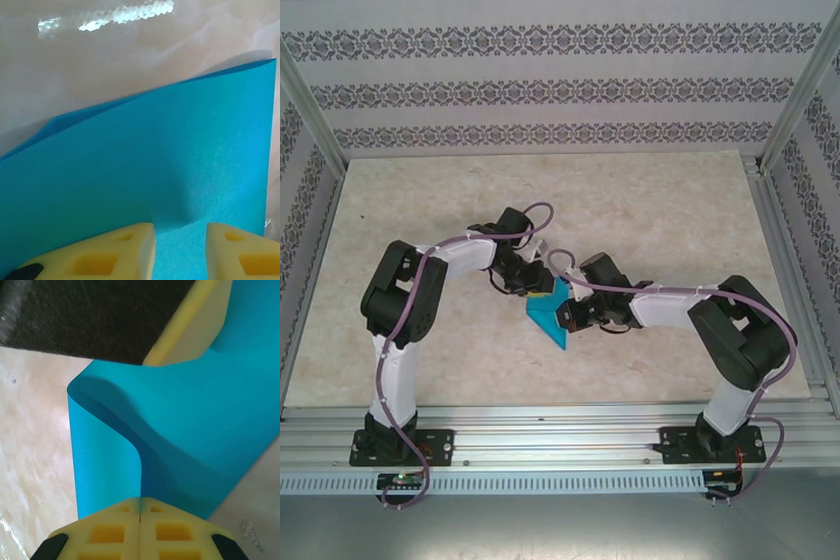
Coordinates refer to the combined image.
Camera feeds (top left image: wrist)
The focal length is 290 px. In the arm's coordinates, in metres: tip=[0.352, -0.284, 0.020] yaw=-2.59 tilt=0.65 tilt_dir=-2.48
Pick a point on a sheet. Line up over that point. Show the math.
Sheet: pixel (166, 143)
Spot straight below the gripper: (172, 230)
Gap right in the picture ~ -0.002 m
Gap up in the picture ~ 0.033 m
Picture right, in the arm's axes = (cos(yaw), sin(yaw)) = (cos(-2.59), sin(-2.59)) = (-0.852, -0.524)
Picture up, in the arm's axes = (-sin(yaw), cos(yaw)) = (0.524, -0.852)
Move = gap right * picture right + gap up * picture up = -0.002 * (-0.852, -0.524) + 0.033 * (0.524, -0.852) = (0.019, -0.027) m
Goal = tip + move = (0.352, -0.284) + (0.019, -0.027) = (0.371, -0.311) m
Length of the move = sqrt(0.019**2 + (-0.027)**2) = 0.033 m
Lined up before moving (within 0.02 m)? 0.033 >= 0.02, so no
